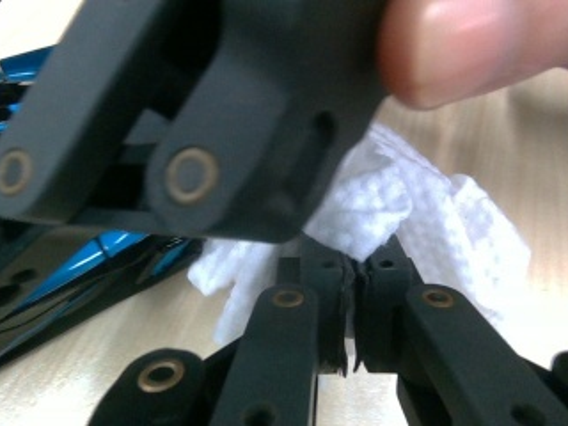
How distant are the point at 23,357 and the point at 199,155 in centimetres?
8.9

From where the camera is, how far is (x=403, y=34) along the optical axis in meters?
0.033

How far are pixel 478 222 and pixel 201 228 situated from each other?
0.292 feet

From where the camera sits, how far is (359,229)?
3.30 inches

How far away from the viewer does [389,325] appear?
0.072 metres

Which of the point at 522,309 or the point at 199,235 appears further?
the point at 522,309

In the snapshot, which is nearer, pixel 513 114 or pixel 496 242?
pixel 496 242

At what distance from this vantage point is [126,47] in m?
0.036

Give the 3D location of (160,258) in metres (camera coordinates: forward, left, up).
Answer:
(0.096, 0.030, -0.011)

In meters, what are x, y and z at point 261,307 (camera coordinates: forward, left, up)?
(0.068, 0.004, -0.017)

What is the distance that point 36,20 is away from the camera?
0.137m

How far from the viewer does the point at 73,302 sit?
0.087 meters

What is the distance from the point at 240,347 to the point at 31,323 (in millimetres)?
53

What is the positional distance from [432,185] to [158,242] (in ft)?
0.227

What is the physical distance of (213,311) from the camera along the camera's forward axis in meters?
0.106

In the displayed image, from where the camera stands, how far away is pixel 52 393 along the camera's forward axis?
9.0 cm

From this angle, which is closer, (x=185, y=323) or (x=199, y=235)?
(x=199, y=235)
